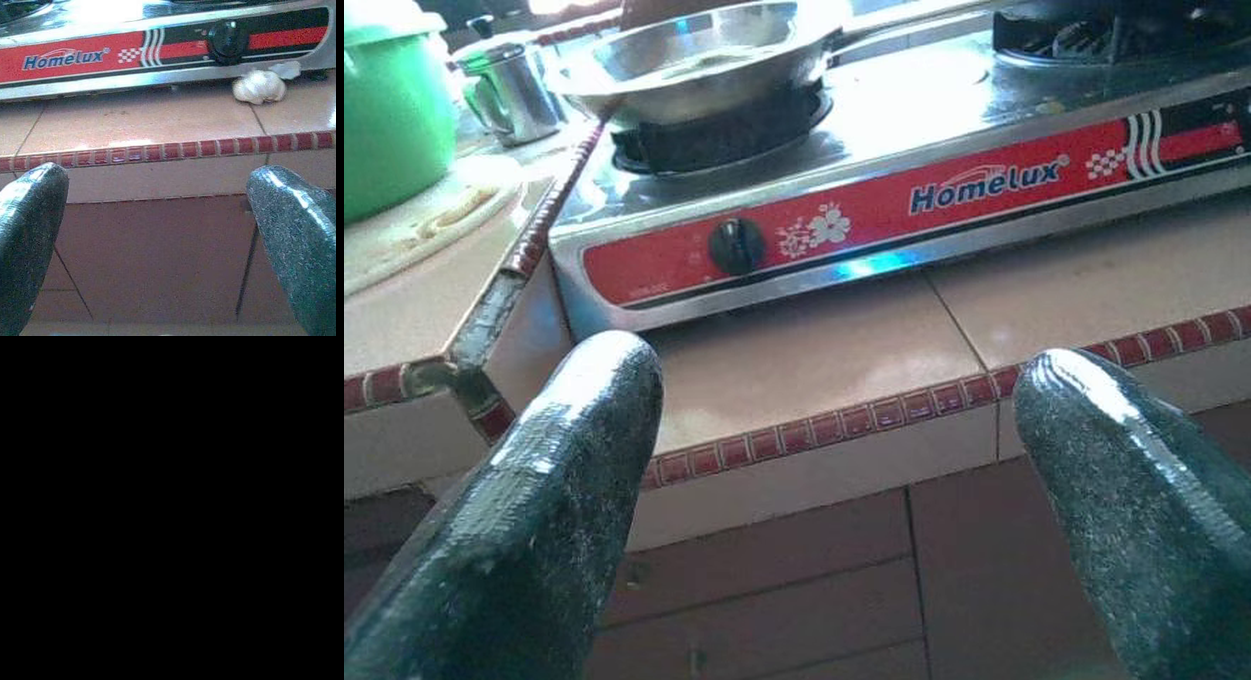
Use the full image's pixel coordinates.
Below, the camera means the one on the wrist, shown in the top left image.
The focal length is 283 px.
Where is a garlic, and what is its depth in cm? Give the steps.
Location: (259, 85)
Edges: (256, 71), (261, 103)
Span in the image = √((261 - 256)² + (103 - 71)²) = 32 px
Physical span ≈ 3.8 cm
Depth = focal length · physical span / span in the image = 283 · 3.8 / 32 = 33.6 cm
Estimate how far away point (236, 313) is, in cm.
65.1
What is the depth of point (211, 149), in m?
0.290
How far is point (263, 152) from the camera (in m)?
0.282
